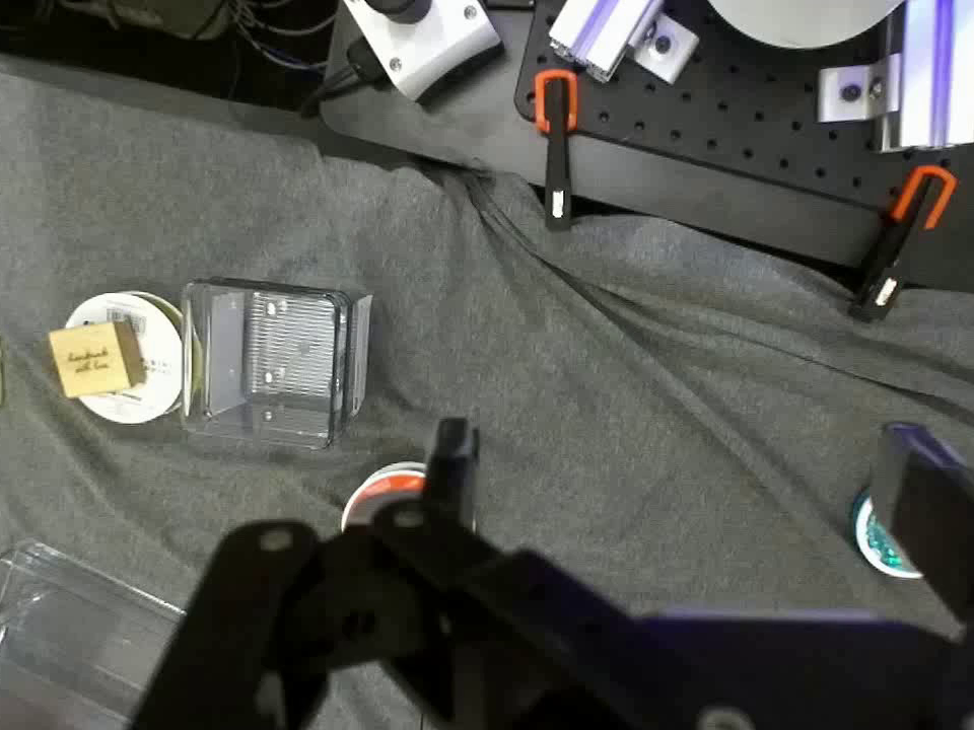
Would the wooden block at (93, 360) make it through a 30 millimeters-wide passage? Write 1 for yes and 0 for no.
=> 0
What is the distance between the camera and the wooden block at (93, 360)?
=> From where the picture was taken, the wooden block at (93, 360) is about 21 inches away.
